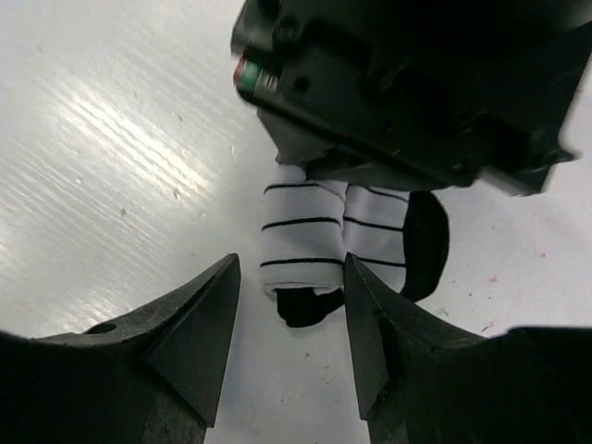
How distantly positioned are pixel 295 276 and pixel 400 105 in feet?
0.30

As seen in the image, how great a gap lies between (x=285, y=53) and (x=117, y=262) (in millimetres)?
125

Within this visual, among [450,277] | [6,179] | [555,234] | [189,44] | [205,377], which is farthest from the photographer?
[555,234]

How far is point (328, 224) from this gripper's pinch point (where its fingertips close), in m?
0.02

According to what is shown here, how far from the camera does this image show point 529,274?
0.717 ft

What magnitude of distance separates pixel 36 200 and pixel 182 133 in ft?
0.22

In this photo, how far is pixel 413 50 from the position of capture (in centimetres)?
7.3

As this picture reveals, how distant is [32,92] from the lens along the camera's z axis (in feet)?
0.51

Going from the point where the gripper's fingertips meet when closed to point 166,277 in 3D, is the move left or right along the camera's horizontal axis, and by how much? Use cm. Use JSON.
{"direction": "left", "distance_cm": 5.6}

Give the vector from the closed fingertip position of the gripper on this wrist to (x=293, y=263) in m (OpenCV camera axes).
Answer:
(0.001, 0.000, 0.004)

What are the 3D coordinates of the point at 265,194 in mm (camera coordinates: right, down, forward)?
(-17, -12, 166)

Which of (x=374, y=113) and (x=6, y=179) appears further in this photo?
(x=6, y=179)

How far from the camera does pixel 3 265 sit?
14.5 centimetres

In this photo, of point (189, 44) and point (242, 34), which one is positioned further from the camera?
point (189, 44)

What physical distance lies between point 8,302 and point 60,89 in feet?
0.30

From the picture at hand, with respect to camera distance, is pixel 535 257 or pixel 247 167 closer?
pixel 247 167

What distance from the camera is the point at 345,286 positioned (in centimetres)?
14.7

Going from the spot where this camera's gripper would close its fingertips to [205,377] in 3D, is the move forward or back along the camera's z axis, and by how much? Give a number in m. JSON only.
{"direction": "back", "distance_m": 0.048}

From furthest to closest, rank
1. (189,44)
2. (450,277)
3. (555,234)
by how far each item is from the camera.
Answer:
(555,234) → (450,277) → (189,44)

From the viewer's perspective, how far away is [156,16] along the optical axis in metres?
0.17

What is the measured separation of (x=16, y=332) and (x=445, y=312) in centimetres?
20.1

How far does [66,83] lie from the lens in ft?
0.52

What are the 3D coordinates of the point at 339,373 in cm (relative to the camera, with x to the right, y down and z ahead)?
(1.7, 7.6, 17.9)

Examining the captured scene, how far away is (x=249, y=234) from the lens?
174 millimetres

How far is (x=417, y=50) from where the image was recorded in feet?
0.24

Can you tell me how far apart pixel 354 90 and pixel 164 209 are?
0.383 feet

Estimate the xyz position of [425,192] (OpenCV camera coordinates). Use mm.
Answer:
(66, -15, 197)
